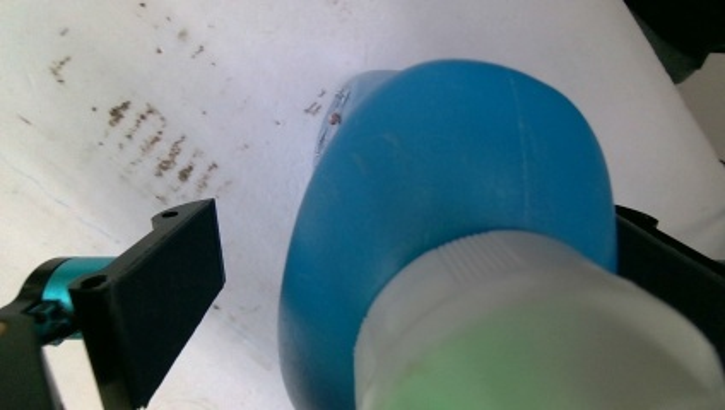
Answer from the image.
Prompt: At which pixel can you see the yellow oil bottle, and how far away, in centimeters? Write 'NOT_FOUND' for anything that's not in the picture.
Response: NOT_FOUND

Prompt: Is point (248, 369) less than 60 cm away from where the picture was taken?
Response: yes

